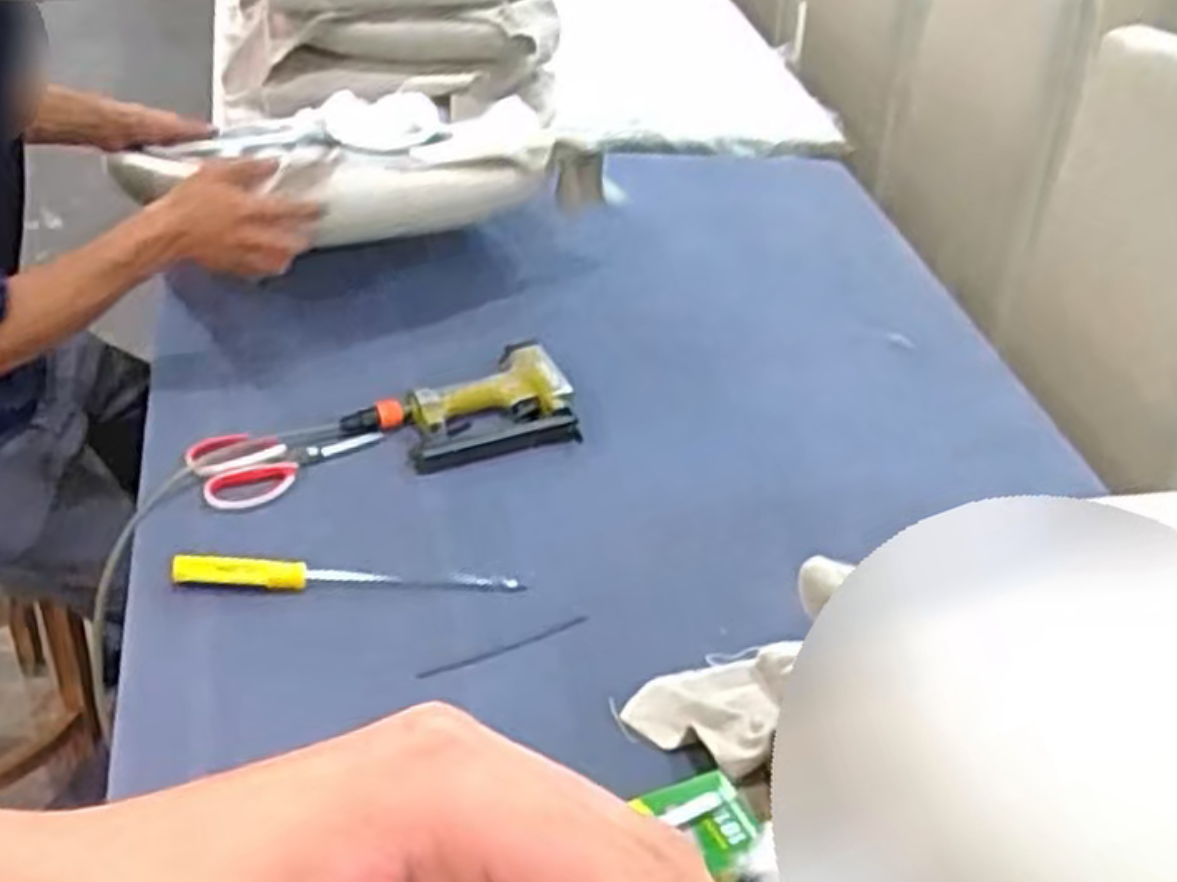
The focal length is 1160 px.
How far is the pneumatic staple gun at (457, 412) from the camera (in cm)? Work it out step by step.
Endpoints: (336, 440), (571, 387)
Physical size ≈ 24.2 cm
Size in the image = √((571 − 336)² + (440 − 387)²) = 241 px
Depth = focal length × physical size ÷ size in the image = 1160 × 24.2 ÷ 241 = 116.5 cm
